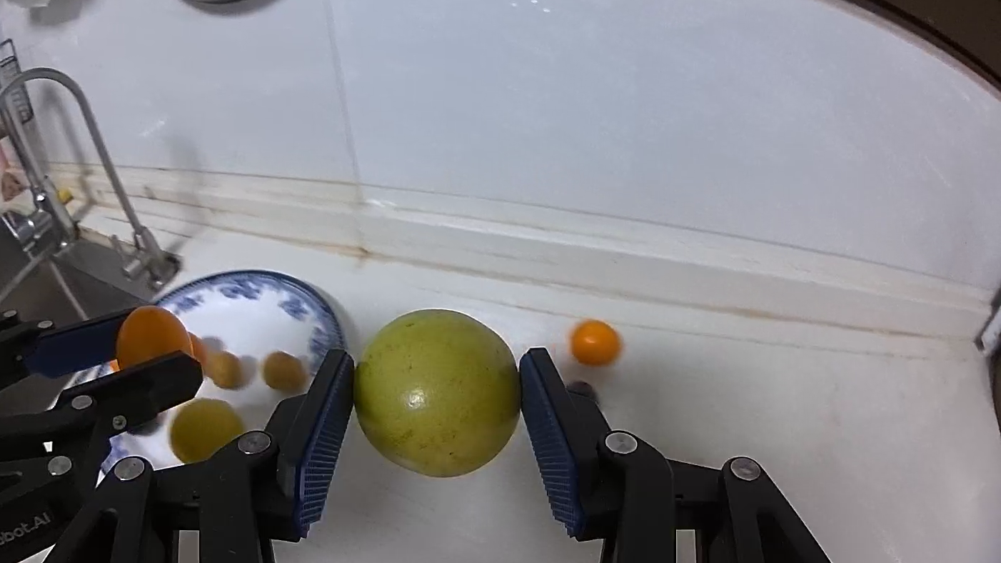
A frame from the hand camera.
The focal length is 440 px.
- How wide does the green fruit located at x=435, y=379 measure? (Unit: metres)
= 0.045
- Which is the more distant of the yellow fruit located at x=205, y=427 and the green fruit located at x=435, y=379?
= yellow fruit
- How far is the yellow fruit located at x=205, y=427 located from the green fruit located at x=435, y=379? (Unit: metres)
= 0.181
